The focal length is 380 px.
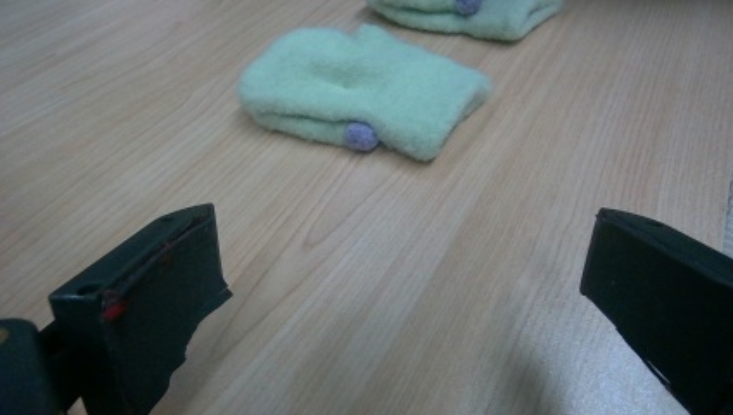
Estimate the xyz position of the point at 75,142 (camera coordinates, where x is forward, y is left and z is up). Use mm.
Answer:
(207, 162, 36)

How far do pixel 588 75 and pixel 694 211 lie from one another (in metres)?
0.09

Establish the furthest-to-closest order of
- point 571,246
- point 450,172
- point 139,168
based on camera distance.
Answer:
point 139,168 → point 450,172 → point 571,246

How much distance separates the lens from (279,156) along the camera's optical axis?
7.10 inches

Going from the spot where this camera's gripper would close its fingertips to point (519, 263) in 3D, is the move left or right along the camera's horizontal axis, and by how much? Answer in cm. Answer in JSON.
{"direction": "right", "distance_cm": 4.4}

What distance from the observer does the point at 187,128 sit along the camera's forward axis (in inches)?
7.98

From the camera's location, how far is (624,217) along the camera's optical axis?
0.267 ft

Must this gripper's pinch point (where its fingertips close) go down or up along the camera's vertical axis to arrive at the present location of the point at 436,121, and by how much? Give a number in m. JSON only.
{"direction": "up", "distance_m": 0.044}

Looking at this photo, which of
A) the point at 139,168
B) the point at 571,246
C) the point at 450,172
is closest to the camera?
the point at 571,246

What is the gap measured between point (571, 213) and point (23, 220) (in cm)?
23.8

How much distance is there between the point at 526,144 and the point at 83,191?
0.21m

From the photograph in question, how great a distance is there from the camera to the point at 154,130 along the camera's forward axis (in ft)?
0.67

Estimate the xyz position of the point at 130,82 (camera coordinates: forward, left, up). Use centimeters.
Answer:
(24.3, 15.4, 8.2)

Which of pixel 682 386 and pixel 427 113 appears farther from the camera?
pixel 427 113

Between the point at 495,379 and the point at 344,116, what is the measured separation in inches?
4.73

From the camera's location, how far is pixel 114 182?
0.596 feet

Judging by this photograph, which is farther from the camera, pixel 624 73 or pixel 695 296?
pixel 624 73

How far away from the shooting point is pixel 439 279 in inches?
5.15

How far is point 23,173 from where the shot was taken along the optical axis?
194 millimetres

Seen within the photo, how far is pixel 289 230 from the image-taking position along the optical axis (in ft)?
0.50

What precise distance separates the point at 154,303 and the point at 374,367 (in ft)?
0.23

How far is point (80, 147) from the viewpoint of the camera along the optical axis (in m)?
0.20

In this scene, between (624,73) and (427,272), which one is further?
(624,73)

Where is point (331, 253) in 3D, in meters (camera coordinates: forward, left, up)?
(0.142, 0.014, -0.017)

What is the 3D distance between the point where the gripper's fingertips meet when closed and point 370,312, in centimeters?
3.1

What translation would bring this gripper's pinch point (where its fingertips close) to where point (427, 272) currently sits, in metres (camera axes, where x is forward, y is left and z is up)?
(0.020, -0.012, -0.015)

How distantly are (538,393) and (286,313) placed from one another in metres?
0.08
